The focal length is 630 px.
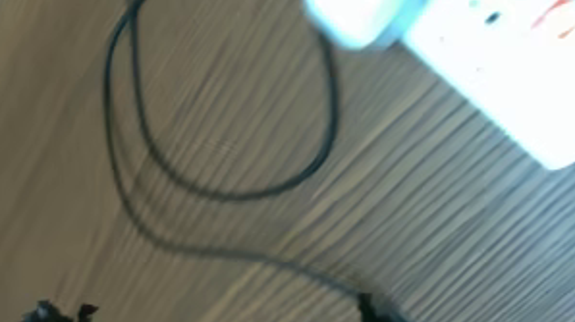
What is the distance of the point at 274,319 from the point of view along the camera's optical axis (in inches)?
16.52

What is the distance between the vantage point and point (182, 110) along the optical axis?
450mm

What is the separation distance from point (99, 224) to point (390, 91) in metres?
0.276

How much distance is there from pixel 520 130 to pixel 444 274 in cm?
9.5

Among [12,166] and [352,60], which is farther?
[12,166]

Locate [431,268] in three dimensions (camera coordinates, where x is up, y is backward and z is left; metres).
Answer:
(-0.059, -0.357, -0.078)

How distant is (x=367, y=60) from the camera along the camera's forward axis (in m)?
0.367

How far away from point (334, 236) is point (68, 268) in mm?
269

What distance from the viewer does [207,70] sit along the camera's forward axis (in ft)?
1.423

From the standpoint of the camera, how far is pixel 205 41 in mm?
433

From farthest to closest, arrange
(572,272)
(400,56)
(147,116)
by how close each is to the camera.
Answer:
(147,116), (400,56), (572,272)

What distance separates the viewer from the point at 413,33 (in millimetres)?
323

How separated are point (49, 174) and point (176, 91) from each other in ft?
0.567

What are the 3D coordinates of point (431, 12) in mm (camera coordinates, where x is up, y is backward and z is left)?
(75, -315, -71)

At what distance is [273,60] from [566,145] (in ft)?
0.601

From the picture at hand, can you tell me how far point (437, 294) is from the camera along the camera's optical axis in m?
0.357

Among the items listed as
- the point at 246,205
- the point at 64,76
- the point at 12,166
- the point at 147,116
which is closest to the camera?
the point at 246,205

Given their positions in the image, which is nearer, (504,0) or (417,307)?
(504,0)

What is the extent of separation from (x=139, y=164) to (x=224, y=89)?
102 mm

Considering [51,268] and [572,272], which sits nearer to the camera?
[572,272]

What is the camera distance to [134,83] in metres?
0.476

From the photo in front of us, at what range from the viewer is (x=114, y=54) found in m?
0.485

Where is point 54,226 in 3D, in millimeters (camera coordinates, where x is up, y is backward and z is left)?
(-58, -544, 206)
